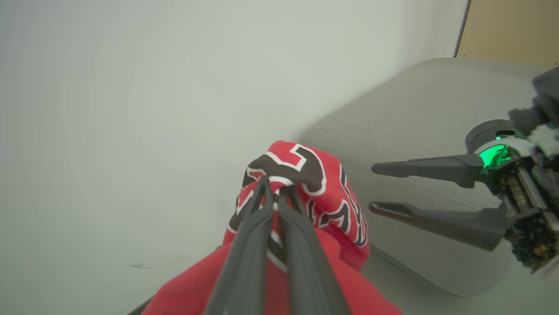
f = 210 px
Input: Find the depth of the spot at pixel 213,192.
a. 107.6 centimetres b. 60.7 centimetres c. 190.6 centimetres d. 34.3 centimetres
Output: b
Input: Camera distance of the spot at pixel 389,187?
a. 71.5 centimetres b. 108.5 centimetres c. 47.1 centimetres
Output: c
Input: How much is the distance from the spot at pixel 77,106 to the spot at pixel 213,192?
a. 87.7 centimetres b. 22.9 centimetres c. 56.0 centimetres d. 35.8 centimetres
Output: d
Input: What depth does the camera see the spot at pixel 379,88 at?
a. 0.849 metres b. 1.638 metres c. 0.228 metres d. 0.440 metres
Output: a
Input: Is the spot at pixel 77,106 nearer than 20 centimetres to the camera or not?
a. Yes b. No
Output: b
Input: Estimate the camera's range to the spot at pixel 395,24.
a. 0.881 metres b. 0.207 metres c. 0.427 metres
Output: a
